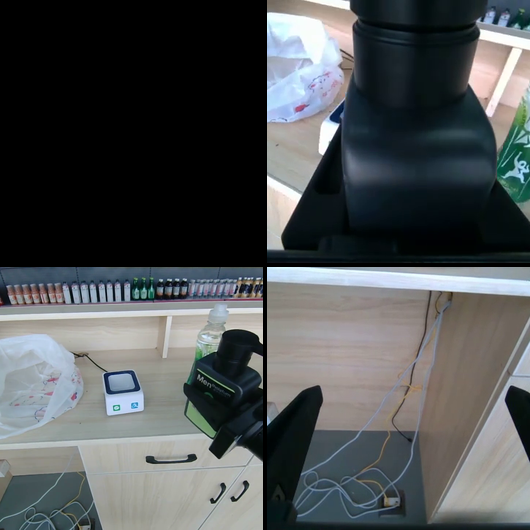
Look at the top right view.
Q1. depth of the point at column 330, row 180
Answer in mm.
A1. ~83 millimetres.

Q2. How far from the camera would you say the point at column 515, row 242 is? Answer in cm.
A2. ~6.7 centimetres.

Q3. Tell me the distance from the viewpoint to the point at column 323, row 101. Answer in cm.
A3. ~47.0 centimetres.

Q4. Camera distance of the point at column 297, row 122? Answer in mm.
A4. ~423 millimetres.

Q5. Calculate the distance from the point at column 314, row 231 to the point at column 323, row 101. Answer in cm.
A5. ~43.2 centimetres.

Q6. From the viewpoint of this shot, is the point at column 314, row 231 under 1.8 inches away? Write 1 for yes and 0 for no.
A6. 0

